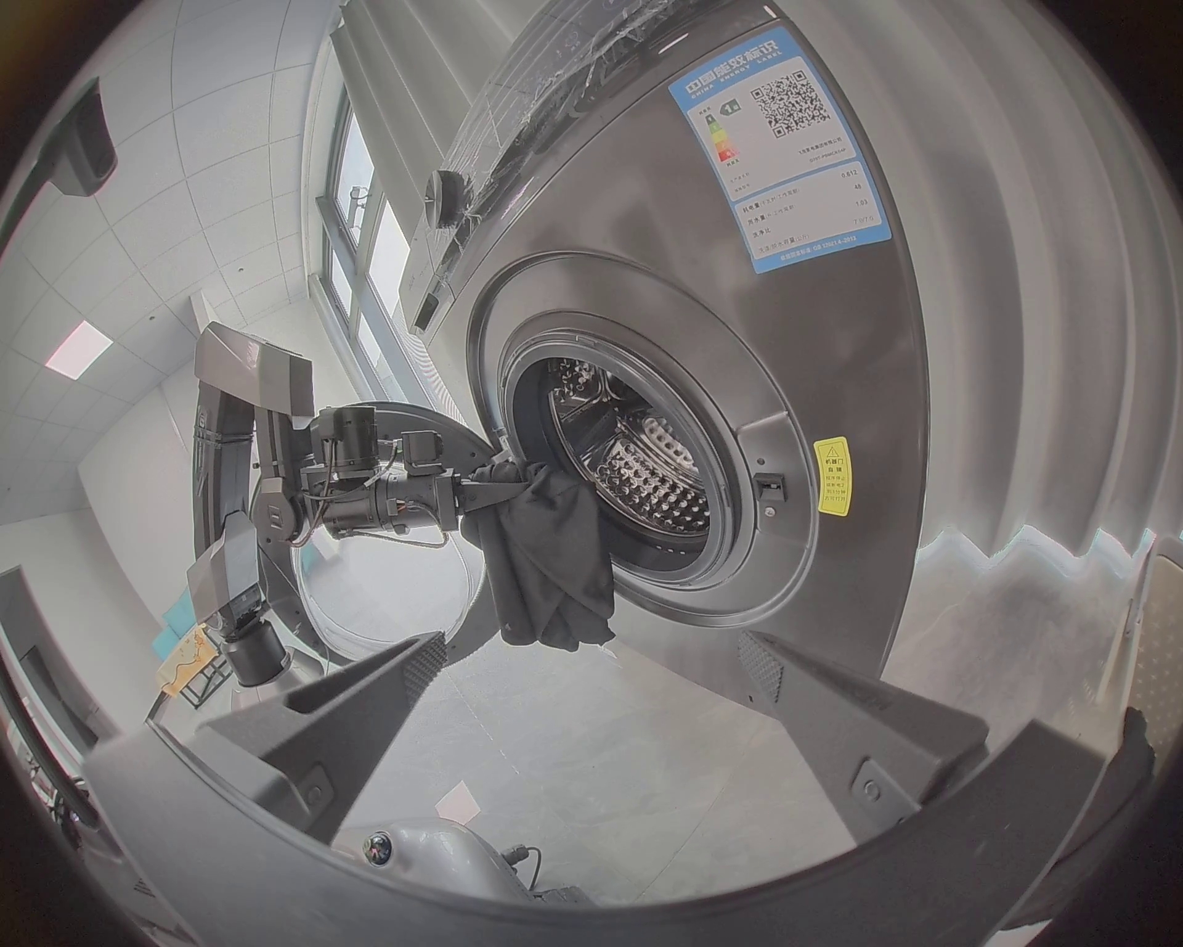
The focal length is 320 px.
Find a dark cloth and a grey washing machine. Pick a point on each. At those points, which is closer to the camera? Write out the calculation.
Dark cloth: at (548, 563), depth ≈ 33.1 cm
Grey washing machine: at (823, 281), depth ≈ 11.2 cm
Depths: 11.2 < 33.1
Answer: grey washing machine
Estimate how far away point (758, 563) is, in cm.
25.1
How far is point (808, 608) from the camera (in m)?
0.229
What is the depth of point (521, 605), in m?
0.339
